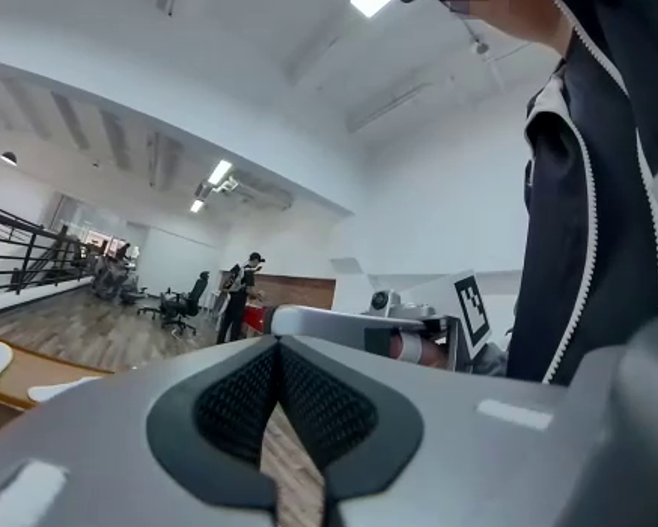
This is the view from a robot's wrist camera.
1. Let me know the depth of the point at (x=103, y=116).
roughly 2.31 meters
2. Work out how far the point at (x=467, y=178) is from the camera's viewpoint.
roughly 1.83 meters
3. How far off is the point at (x=196, y=345) from whoever took this picture?
roughly 3.08 meters
4. Which one is more distant from the lens: the point at (x=282, y=103) or the point at (x=324, y=273)?
the point at (x=324, y=273)
5. The point at (x=368, y=109) is how far from the camera?
roughly 2.26 meters
6. Tell me how far into the scene the point at (x=179, y=175) sits, measured from the camera.
roughly 4.51 meters
